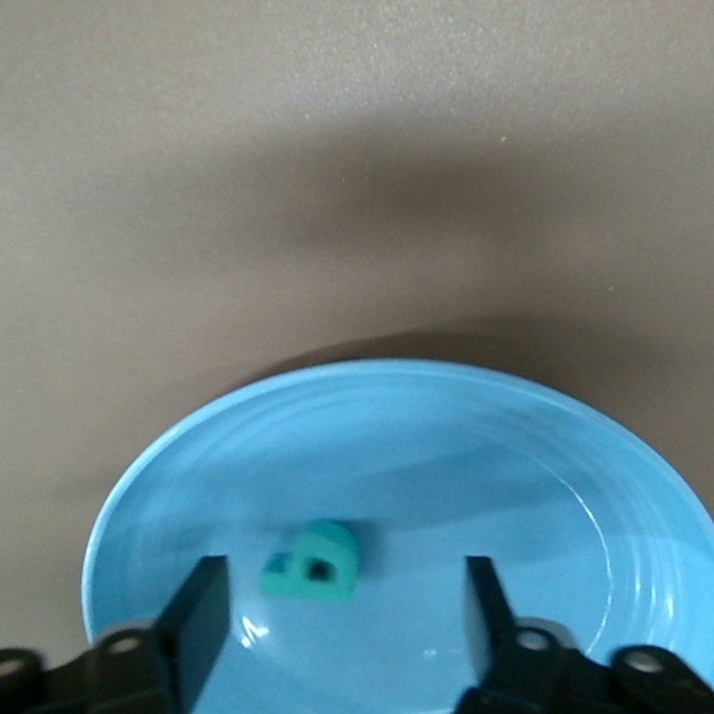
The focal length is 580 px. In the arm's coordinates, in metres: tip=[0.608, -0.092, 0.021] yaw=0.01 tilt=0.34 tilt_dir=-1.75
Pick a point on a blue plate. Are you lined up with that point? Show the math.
Blue plate: at (616, 507)
Where the gripper would land: (353, 537)
Offset right in the image ≈ 0.078 m
Offset up in the image ≈ 0.014 m
Image right, in the arm's axes = (cos(yaw), sin(yaw)) = (cos(0.01), sin(0.01)) = (1.000, 0.010)
Image up, in the arm's axes = (-sin(yaw), cos(yaw)) = (-0.010, 1.000)
Move = offset right × image right + offset up × image up = 0.078 × (1.000, 0.010) + 0.014 × (-0.010, 1.000) = (0.078, 0.015) m
Goal = tip + move = (0.608, -0.092) + (0.078, 0.015) = (0.686, -0.077) m
Length of the move = √(0.078² + 0.015²) = 0.079 m
Lined up (within 0.02 m)? 0.079 ≥ 0.02, so no
